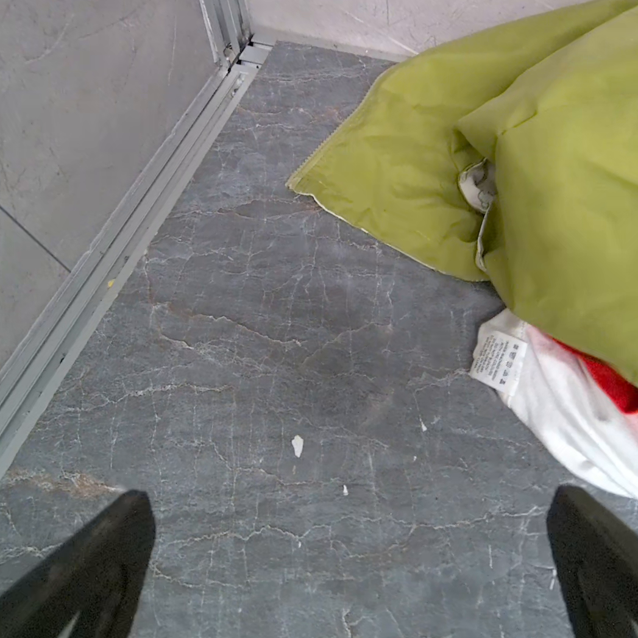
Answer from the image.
Q1. How far should the jaws open to grab the care label in mm? Leave out the unit.
A1. 27

Q2. Estimate the real-world distance between the white cloth seen at [610, 446] and the care label seen at [501, 350]. Report lengths in mm. Leave out the unit.
A2. 67

Q3. Estimate the camera's range to the care label. Report lengths in mm. Leave out the unit.
A3. 232

